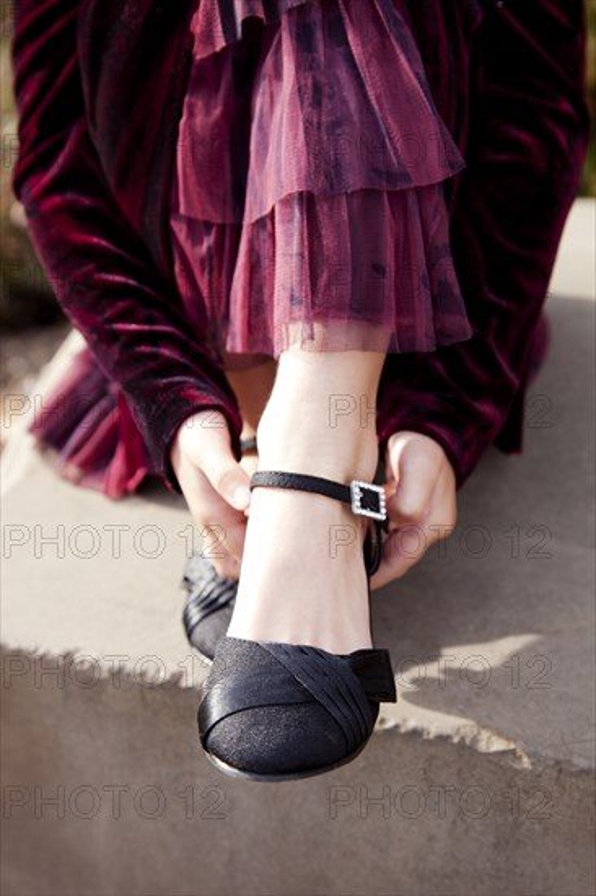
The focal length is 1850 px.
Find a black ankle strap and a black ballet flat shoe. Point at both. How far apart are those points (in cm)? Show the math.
Black ankle strap: at (347, 494), depth ≈ 85.9 cm
Black ballet flat shoe: at (297, 681), depth ≈ 81.1 cm
Offset in the image plane ≈ 8.4 cm
Depth offset = 85.9 - 81.1 = 4.8 cm
Total distance = sqrt(offset in the image plane^2 + depth offset^2) = sqrt(8.4^2 + 4.8^2) = 9.7 cm
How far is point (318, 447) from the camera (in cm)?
85.8
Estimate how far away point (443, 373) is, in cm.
94.7
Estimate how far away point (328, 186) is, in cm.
85.2
